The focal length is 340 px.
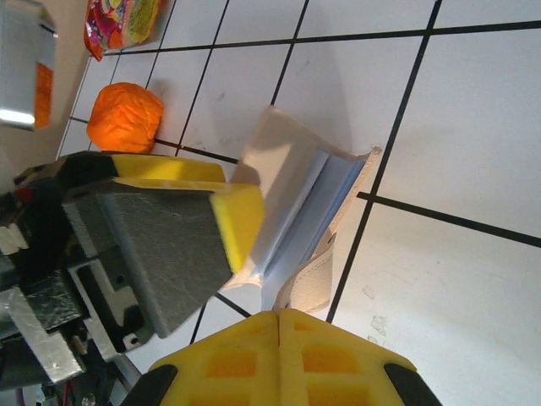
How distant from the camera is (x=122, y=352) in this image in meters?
0.126

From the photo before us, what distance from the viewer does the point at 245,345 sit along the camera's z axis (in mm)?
71

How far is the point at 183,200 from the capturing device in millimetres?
114

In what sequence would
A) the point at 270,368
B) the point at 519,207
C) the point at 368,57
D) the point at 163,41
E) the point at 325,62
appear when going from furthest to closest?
the point at 163,41 → the point at 325,62 → the point at 368,57 → the point at 519,207 → the point at 270,368

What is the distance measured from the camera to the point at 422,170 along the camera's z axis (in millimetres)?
176

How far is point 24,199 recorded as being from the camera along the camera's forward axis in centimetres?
12.4

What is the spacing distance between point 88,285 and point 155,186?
0.137ft

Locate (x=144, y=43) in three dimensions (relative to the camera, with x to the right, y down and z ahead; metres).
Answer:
(-0.153, -0.198, 0.402)

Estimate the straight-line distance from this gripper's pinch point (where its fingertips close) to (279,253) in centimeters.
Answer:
12.9

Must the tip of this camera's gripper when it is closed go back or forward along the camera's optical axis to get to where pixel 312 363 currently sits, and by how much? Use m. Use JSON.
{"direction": "back", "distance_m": 0.022}

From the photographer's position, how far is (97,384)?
0.311m

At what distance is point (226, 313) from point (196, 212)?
14.5 centimetres

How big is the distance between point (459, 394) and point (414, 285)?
0.164 feet

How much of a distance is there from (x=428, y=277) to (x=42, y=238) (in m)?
0.170

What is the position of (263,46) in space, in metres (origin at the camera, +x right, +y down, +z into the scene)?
(-0.006, -0.131, 0.272)

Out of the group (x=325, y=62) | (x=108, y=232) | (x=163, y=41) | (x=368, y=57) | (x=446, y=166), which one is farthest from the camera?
(x=163, y=41)

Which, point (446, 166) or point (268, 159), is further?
point (268, 159)

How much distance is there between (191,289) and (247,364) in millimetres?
58

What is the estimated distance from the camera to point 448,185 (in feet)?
0.548

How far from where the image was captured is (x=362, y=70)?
0.210 meters

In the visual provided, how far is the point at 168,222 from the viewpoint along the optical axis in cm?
11.4

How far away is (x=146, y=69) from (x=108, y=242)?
0.335 m

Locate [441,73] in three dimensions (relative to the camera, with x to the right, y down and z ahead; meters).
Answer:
(0.093, -0.072, 0.180)

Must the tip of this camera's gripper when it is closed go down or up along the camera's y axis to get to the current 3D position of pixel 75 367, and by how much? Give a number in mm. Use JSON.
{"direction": "down", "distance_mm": 24}

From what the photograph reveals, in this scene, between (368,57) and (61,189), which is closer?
(61,189)

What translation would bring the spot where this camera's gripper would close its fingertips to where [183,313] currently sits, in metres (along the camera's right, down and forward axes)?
(-0.035, 0.005, 0.031)

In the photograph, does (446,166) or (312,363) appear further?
(446,166)
